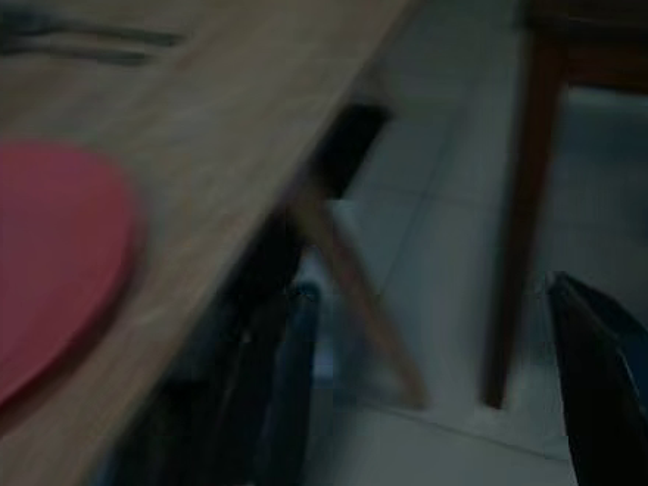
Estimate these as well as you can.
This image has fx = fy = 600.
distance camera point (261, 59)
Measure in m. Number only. 0.435
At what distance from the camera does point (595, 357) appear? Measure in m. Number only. 0.084
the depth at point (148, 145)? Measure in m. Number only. 0.368
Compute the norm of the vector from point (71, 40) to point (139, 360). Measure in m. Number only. 0.331
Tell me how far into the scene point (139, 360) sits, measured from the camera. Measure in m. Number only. 0.261
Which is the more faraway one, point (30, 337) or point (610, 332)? point (30, 337)
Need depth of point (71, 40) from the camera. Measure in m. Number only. 0.489
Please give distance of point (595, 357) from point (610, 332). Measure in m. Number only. 0.005
